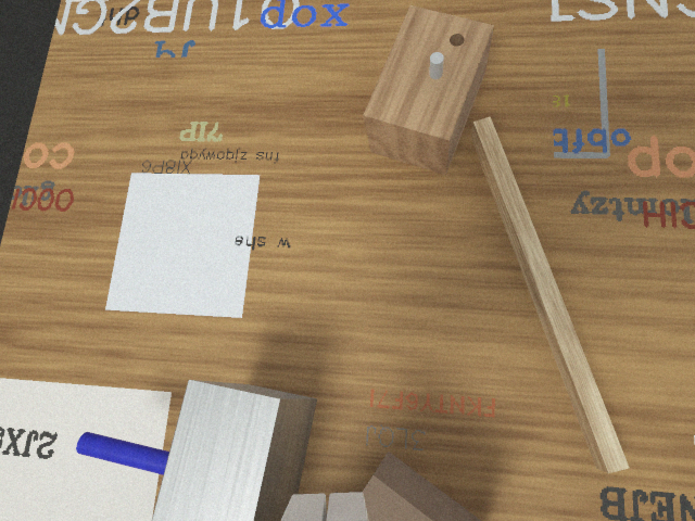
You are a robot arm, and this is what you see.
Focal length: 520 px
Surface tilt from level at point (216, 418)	0°
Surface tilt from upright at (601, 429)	90°
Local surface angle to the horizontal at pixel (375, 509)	0°
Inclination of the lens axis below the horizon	73°
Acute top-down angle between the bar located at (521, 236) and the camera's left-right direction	75°
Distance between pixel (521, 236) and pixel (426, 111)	8 cm
